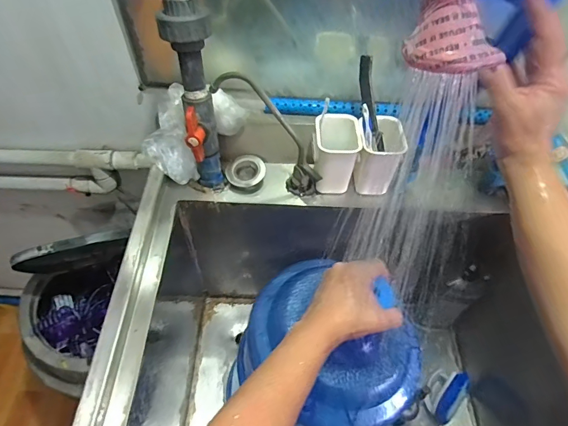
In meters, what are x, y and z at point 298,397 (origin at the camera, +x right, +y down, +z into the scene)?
(0.014, 0.173, 0.370)

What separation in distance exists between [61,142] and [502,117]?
2.848 feet

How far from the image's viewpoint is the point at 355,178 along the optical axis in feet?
2.310

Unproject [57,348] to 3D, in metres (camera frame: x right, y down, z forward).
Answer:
(-0.480, 0.288, 0.838)

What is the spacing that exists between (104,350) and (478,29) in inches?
20.50

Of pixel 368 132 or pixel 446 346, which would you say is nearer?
pixel 368 132

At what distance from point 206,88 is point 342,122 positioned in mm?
230

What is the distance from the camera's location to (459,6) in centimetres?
25.9

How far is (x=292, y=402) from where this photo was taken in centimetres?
36.2

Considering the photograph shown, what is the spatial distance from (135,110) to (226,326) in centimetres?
53.1

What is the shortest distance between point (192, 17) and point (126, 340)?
43.2 centimetres

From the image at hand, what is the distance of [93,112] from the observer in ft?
2.661

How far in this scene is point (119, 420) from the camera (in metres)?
0.483

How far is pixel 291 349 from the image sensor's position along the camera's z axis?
405mm

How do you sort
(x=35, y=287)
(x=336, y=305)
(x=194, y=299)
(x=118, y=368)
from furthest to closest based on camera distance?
1. (x=194, y=299)
2. (x=35, y=287)
3. (x=118, y=368)
4. (x=336, y=305)

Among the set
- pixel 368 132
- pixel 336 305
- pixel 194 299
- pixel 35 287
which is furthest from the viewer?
pixel 194 299

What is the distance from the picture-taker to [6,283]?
147.5 cm

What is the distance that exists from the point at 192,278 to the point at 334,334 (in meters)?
0.555

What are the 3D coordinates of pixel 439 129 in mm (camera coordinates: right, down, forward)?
(269, -144, 681)

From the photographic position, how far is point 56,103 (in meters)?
0.803

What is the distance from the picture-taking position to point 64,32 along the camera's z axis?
2.143ft

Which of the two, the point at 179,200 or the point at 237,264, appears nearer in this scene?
the point at 179,200

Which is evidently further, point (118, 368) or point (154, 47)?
point (154, 47)
